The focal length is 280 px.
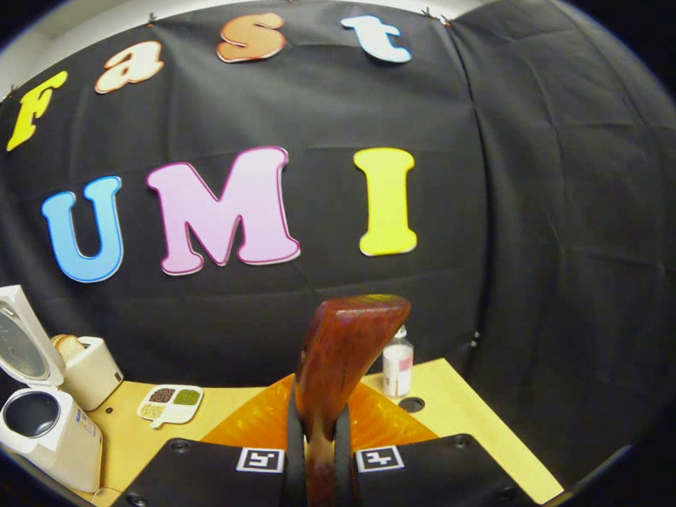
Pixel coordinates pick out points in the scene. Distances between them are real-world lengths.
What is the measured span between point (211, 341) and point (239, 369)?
12.4 centimetres

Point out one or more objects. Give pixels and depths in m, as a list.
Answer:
- glossy reddish-brown wooden spoon (338,367): 0.082 m

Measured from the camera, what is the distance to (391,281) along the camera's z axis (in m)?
0.728

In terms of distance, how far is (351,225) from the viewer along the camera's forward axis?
0.680 m

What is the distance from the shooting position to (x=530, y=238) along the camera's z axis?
641mm

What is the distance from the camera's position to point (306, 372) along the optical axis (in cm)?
8.6

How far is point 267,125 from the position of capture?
0.592 metres

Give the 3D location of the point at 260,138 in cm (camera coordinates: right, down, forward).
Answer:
(-18.5, -32.3, 59.4)

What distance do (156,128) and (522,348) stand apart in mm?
1273

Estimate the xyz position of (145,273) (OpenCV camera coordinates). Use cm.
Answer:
(-48.7, 5.8, 56.6)

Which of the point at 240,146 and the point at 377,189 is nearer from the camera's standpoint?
the point at 240,146

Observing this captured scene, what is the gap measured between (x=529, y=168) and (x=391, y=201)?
1.434 ft

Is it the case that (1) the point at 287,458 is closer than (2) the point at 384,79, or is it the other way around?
(1) the point at 287,458

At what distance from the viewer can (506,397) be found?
68.5 cm

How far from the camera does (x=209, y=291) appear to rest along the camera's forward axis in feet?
2.021

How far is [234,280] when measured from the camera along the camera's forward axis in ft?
2.060

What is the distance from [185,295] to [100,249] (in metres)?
0.290

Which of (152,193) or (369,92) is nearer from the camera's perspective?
(152,193)
